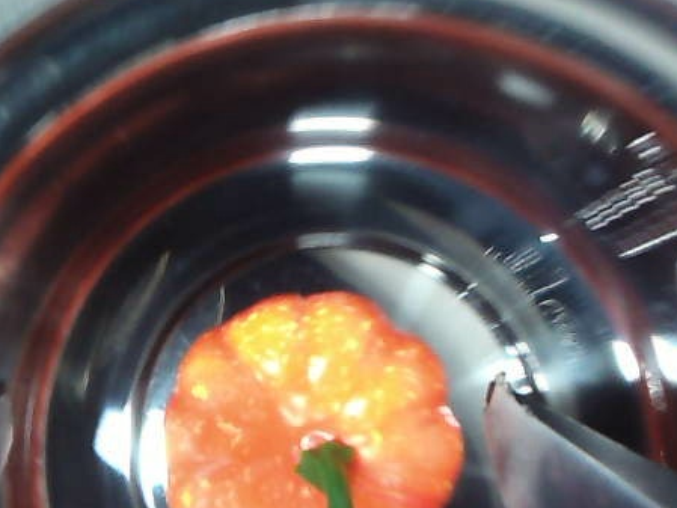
The side offset from the fingertips to the pumpkin @ (x=312, y=428) works out to 1.4 centimeters to the right.
The pumpkin @ (x=312, y=428) lies at roughly 15.1 centimeters from the camera.
